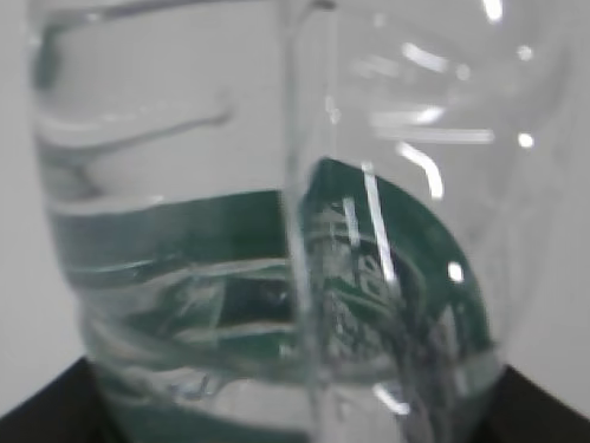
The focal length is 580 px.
Query: Let me check the distance from the spot at pixel (20, 334) to the spot at pixel (574, 367). Measure in cm.
Result: roughly 28.4 centimeters
Query: Checking: how far is the spot at pixel (574, 367) from my camera right now in cm?
Result: I'd say 27.1 centimeters.
Query: how far between the spot at pixel (20, 245) and the spot at pixel (18, 164)
Measure in cm.
Result: About 4.5 centimeters.
Query: Camera distance of the spot at pixel (1, 272) in cm?
Result: It's about 30.9 centimeters away.
Query: Is the spot at pixel (20, 245) less than 70 centimeters out from the lens?
Result: yep
Query: I want the one farther from the camera, the spot at pixel (12, 234) or the spot at pixel (537, 346).
Result: Farther: the spot at pixel (12, 234)
